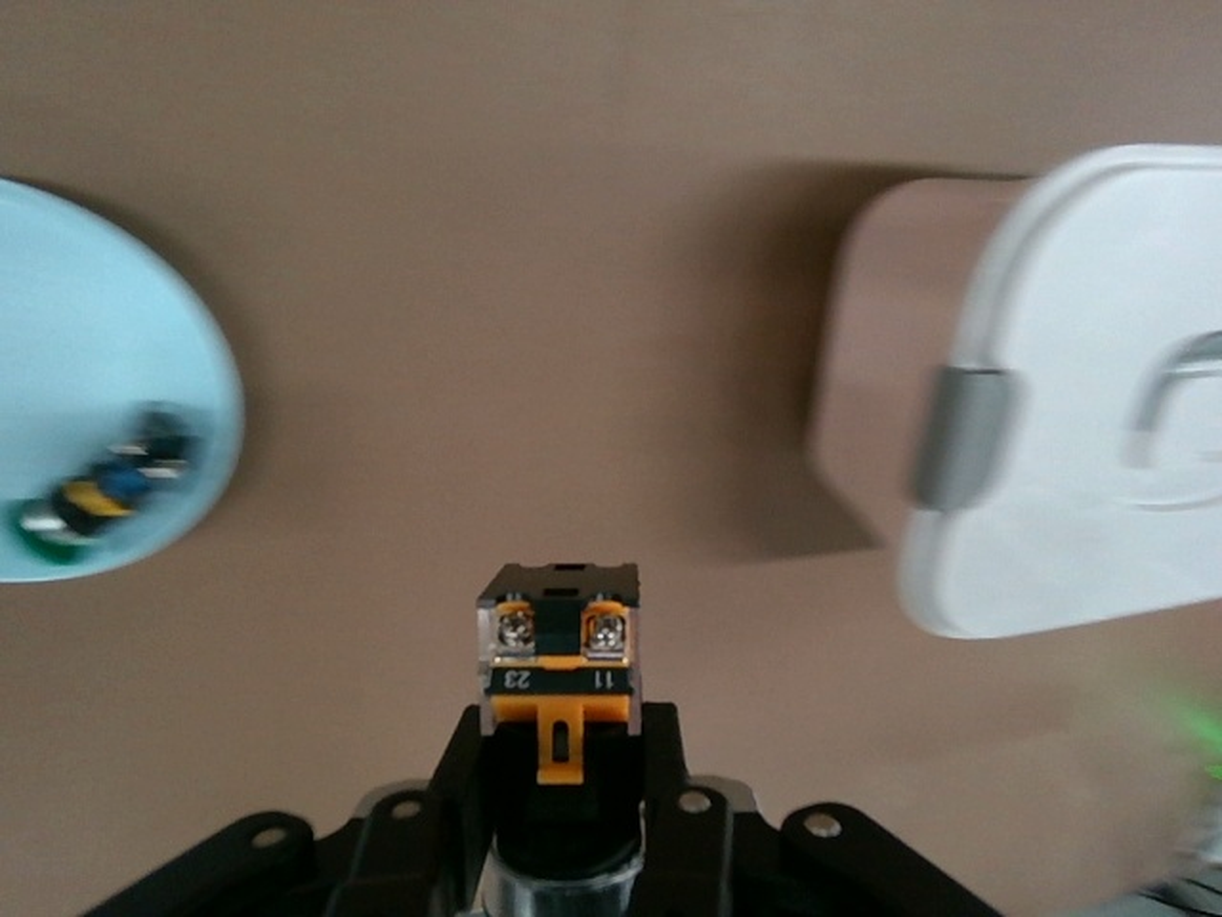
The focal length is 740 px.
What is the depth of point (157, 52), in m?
0.295
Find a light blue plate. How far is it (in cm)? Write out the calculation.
Position in the image: (107, 335)
Endpoints: (121, 232), (121, 564)
Size in pixels = 564 − 232 = 332 px
Physical size ≈ 15.7 cm
Depth = focal length × physical size / size in pixels = 740 × 15.7 / 332 = 35.0 cm
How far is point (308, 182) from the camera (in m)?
0.330
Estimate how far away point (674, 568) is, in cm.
48.7
